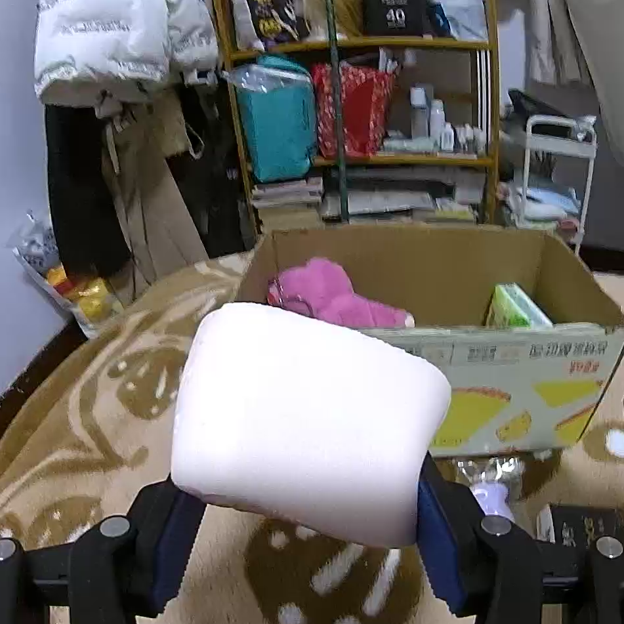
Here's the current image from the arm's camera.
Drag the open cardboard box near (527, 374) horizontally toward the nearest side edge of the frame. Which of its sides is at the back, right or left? left
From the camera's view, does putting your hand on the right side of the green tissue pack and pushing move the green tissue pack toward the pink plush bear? yes
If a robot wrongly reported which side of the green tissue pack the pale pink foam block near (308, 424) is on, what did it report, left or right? right
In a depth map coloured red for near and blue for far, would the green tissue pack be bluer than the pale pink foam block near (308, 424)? yes
